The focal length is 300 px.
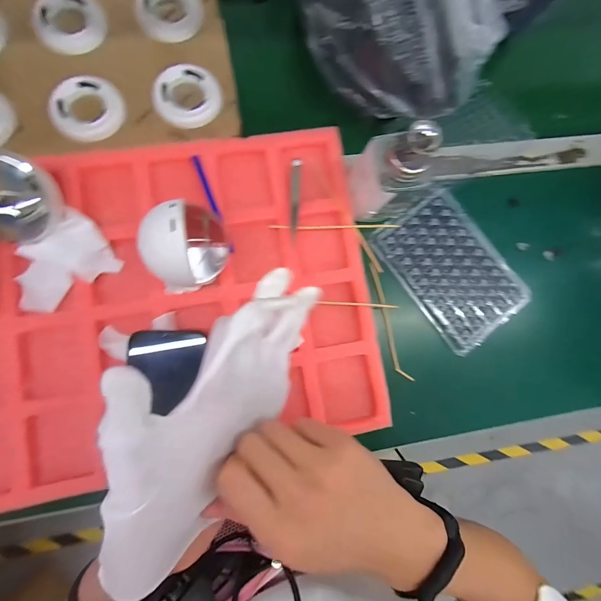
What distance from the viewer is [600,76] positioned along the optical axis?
0.63 meters

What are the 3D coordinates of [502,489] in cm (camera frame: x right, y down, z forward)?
(76.0, 70.9, 111.5)

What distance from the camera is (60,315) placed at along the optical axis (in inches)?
11.58

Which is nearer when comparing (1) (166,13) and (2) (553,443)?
(1) (166,13)

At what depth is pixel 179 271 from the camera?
0.25 metres

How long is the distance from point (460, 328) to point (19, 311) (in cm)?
46.2

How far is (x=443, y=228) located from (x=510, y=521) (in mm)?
1305

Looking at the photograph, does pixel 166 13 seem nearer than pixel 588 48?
Yes

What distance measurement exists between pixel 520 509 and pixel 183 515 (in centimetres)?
144.1

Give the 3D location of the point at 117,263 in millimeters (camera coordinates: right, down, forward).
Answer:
(-186, -37, 302)

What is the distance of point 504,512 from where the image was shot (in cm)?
109.8

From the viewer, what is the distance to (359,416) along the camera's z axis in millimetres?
311

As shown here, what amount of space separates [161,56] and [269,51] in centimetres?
14.4

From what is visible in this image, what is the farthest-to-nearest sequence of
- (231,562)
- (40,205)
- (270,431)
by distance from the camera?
(231,562) > (40,205) > (270,431)

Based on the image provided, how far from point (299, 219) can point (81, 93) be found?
26.9 cm

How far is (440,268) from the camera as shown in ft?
1.14

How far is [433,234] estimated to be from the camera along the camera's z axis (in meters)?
0.35

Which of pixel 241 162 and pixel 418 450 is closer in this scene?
pixel 241 162

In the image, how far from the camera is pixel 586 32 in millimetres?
606

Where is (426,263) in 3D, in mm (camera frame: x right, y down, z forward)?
(145, -43, 344)

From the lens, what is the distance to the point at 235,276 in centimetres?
30.9

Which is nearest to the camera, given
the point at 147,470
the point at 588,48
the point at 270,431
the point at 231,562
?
the point at 147,470

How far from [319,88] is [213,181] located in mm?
192
